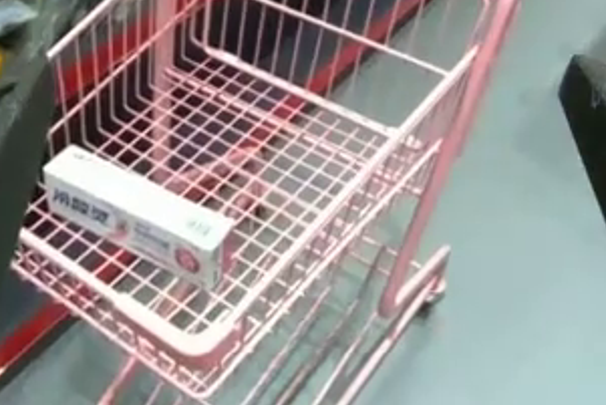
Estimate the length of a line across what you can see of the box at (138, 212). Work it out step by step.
Actual size ~ 6.5 cm
Edge pixels: (123, 246), (153, 182)
Size in pixels = sqrt((153 - 123)**2 + (246 - 182)**2) = 71 px
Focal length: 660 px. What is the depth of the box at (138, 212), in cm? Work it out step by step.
Depth = focal length * actual size / size in pixels = 660 * 6.5 / 71 = 60.4 cm
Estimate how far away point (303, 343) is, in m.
1.200
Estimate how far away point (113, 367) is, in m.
1.176
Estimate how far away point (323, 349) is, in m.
1.168
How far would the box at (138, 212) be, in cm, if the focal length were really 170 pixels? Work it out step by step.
Depth = focal length * actual size / size in pixels = 170 * 6.5 / 71 = 15.6 cm
